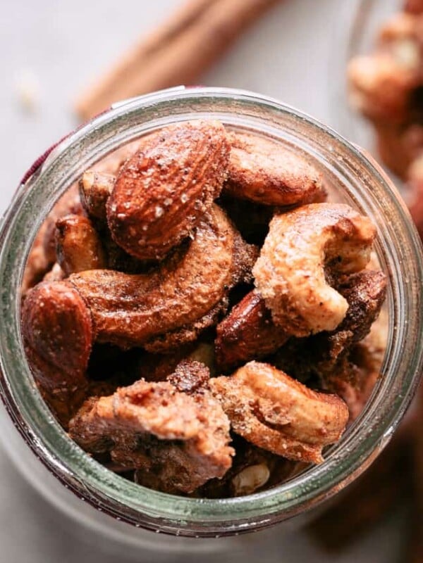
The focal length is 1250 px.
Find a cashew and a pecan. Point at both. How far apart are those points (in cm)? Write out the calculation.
Cashew: at (164, 288), depth ≈ 22.0 cm
Pecan: at (159, 433), depth ≈ 20.0 cm
Gap across the image ≈ 2.3 cm
Depth gap = 22.0 - 20.0 = 2.0 cm
Total distance = √(gap across the image² + depth gap²) = √(2.3² + 2.0²) = 3.0 cm
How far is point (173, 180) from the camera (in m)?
0.22
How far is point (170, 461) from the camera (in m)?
0.22
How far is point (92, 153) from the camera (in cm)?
23.4
